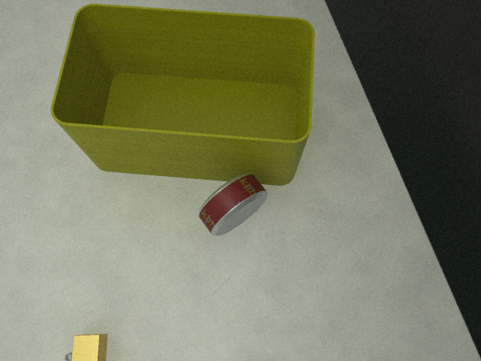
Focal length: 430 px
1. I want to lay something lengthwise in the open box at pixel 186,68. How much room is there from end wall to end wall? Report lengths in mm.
272 millimetres.
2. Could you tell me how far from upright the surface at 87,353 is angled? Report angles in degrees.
90 degrees.
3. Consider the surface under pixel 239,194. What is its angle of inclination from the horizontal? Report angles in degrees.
9 degrees.
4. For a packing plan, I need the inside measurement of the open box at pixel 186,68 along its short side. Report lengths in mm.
152 millimetres.
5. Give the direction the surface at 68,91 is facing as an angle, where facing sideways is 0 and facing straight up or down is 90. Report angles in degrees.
0 degrees.
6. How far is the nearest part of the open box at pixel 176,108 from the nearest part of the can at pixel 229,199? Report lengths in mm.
5 millimetres.
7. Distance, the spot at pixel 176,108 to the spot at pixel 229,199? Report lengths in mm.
196 millimetres.
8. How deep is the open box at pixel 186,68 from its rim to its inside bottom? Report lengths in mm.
140 millimetres.
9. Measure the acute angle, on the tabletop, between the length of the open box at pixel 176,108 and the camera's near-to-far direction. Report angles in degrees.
85 degrees.
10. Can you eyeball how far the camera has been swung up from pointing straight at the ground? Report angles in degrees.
19 degrees.
